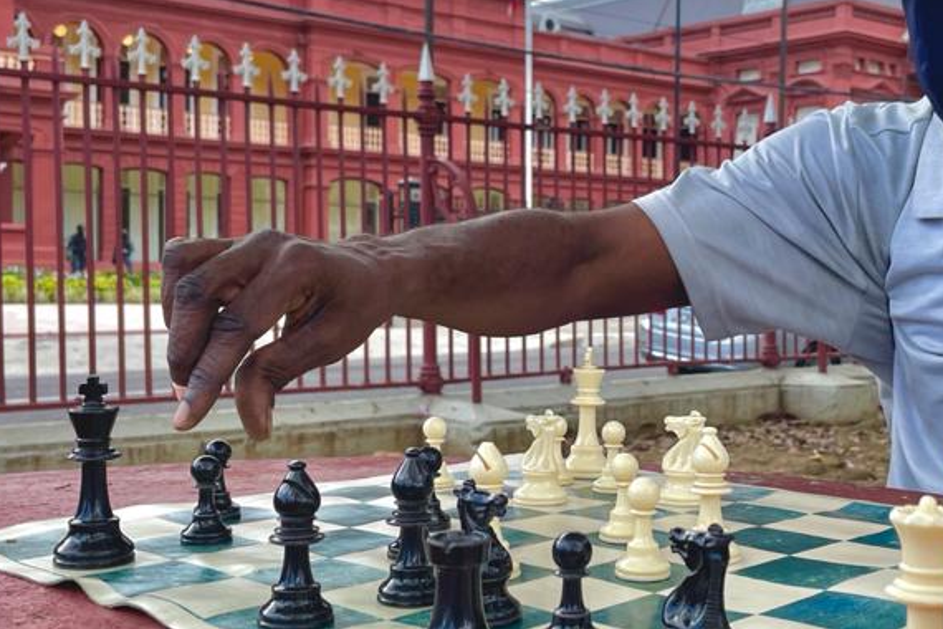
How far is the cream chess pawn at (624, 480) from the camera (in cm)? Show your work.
Opposite edges: (630, 452), (614, 543)
True size ≈ 5.0 cm
Apparent size = sqrt((630 - 614)^2 + (543 - 452)^2) = 92 px
Focal length ≈ 1250 px
Distance = focal length * true size / apparent size = 1250 * 5.0 / 92 = 67.9 cm
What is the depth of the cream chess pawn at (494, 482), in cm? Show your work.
Opposite edges: (493, 442), (510, 577)
True size ≈ 7.9 cm
Apparent size = sqrt((510 - 493)^2 + (577 - 442)^2) = 136 px
Distance = focal length * true size / apparent size = 1250 * 7.9 / 136 = 72.6 cm
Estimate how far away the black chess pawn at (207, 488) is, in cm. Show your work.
Opposite edges: (206, 454), (206, 547)
True size ≈ 4.9 cm
Apparent size = 547 - 454 = 93 px
Distance = focal length * true size / apparent size = 1250 * 4.9 / 93 = 65.9 cm
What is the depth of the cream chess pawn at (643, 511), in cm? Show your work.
Opposite edges: (643, 475), (642, 582)
True size ≈ 5.0 cm
Apparent size = sqrt((643 - 642)^2 + (582 - 475)^2) = 107 px
Distance = focal length * true size / apparent size = 1250 * 5.0 / 107 = 58.4 cm
